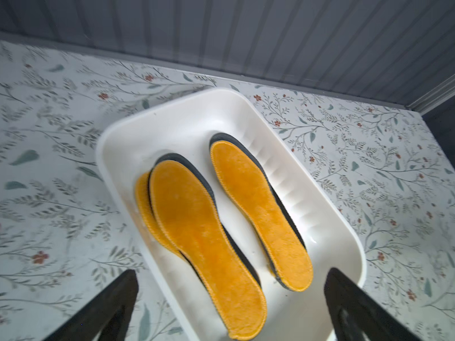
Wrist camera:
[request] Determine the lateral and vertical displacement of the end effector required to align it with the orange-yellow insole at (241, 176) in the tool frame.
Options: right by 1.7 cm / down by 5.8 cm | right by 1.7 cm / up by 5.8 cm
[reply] right by 1.7 cm / down by 5.8 cm
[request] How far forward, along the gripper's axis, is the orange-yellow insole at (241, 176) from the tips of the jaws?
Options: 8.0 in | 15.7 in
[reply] 8.0 in
